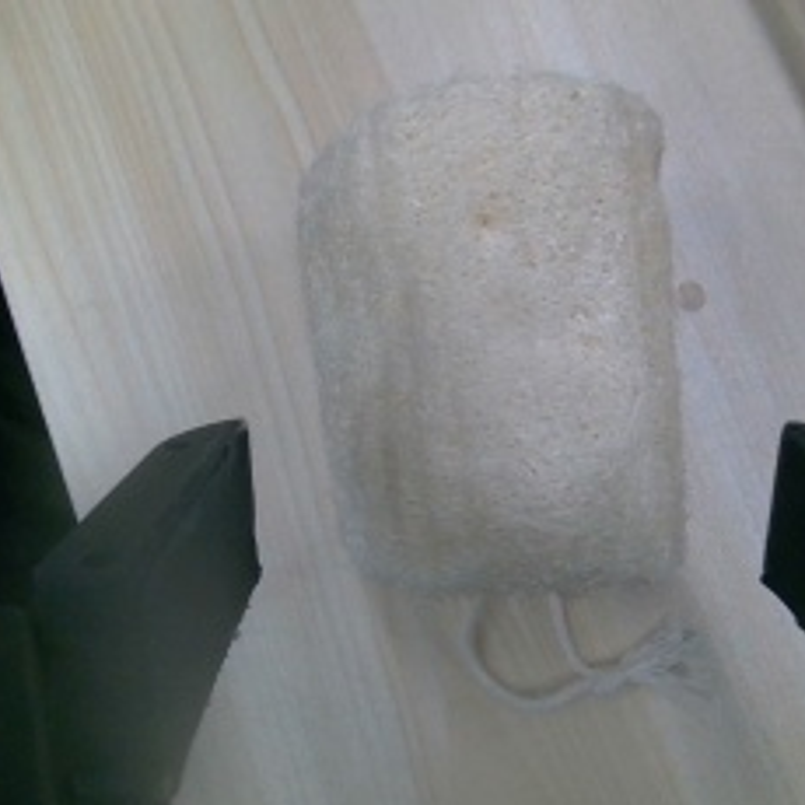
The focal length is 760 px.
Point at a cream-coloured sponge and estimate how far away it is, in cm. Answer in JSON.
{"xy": [488, 243], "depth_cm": 11.1}
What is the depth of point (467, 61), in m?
0.176
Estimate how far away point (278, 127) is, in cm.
18.3
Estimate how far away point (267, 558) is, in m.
0.175
